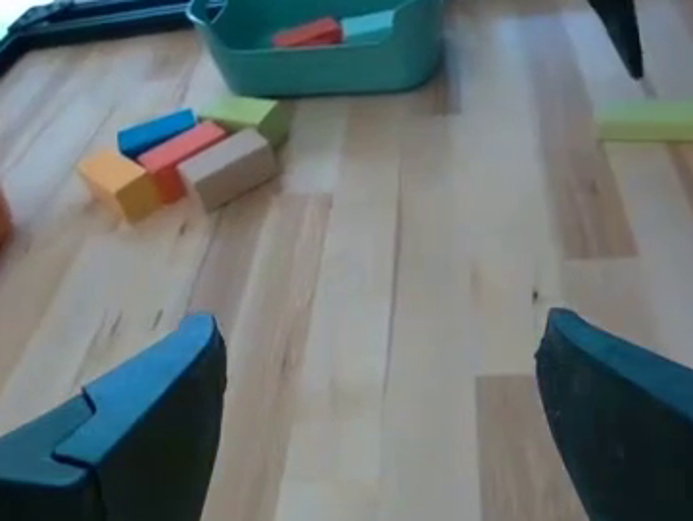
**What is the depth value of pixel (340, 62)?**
0.480 metres

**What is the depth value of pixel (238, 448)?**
0.302 metres

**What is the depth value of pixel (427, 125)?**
0.464 metres

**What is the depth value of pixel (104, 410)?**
0.069 metres

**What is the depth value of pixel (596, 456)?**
0.089 metres

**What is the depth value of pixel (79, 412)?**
0.069 metres

